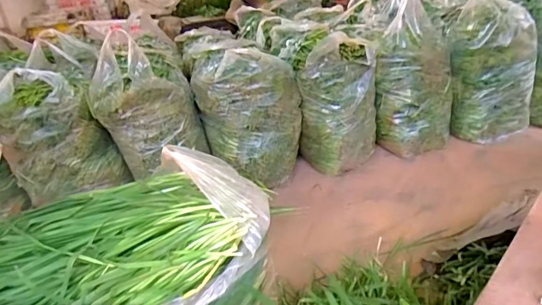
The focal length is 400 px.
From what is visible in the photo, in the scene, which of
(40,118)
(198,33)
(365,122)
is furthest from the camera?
(198,33)

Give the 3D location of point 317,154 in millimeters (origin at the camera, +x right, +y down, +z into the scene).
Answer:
(178, 7, 1519)

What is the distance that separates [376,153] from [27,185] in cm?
130.5

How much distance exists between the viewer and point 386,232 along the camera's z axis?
1.22m

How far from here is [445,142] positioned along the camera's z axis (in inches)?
61.71

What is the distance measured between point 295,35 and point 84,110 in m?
0.83

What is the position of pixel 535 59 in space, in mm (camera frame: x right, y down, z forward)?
(999, -353, 1496)

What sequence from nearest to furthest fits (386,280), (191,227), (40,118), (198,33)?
(191,227)
(386,280)
(40,118)
(198,33)

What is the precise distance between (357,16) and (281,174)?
92.8 centimetres

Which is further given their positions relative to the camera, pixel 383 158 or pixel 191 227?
pixel 383 158

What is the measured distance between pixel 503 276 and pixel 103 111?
114.4 cm

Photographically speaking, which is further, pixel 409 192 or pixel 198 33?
pixel 198 33

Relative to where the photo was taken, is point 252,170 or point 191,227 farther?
point 252,170

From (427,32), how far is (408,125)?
35.1 cm

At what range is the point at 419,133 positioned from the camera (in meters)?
1.54

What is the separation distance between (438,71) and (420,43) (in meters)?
0.14

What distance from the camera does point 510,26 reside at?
1.46m

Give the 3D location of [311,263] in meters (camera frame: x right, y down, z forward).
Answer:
(0.116, 0.323, 1.144)

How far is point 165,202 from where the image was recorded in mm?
611

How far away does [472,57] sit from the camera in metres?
1.49

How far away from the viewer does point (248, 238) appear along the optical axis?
0.54 metres

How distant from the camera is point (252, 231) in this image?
0.55 metres

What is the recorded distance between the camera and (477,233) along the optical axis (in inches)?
39.06
